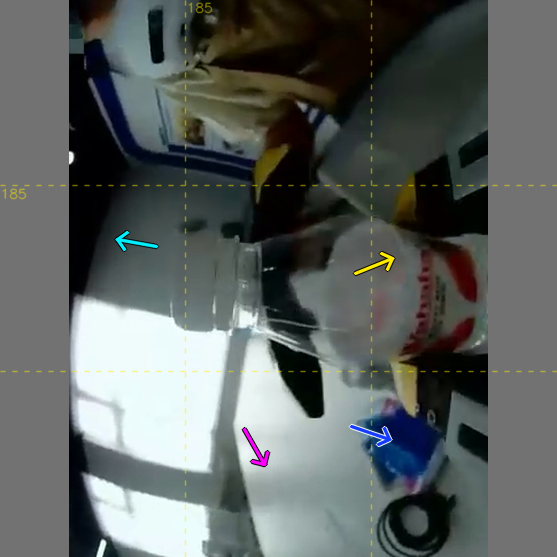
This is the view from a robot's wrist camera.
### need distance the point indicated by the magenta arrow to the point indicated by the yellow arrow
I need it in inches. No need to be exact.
42 inches.

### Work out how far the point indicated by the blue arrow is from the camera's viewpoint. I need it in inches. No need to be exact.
9 inches.

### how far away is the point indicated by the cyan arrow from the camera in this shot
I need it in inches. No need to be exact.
83 inches.

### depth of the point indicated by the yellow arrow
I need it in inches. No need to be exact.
3 inches.

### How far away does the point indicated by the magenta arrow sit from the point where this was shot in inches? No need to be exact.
31 inches.

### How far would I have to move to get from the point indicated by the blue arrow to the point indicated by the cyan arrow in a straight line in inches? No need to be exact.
105 inches.

